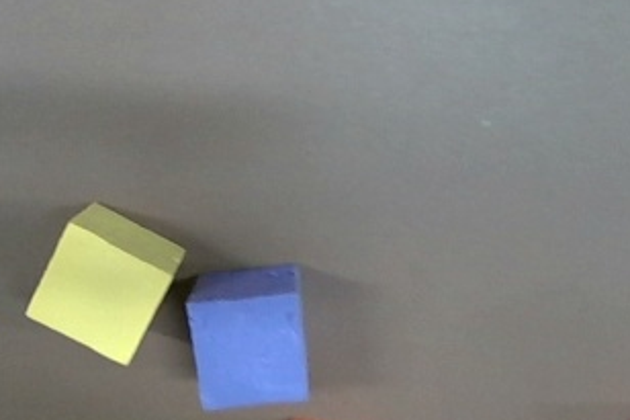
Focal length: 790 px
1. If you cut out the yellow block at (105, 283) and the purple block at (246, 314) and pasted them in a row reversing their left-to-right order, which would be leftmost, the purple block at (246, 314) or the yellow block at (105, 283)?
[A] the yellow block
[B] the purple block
[B] the purple block
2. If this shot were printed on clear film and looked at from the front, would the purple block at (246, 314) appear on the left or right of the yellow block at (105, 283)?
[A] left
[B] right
[B] right
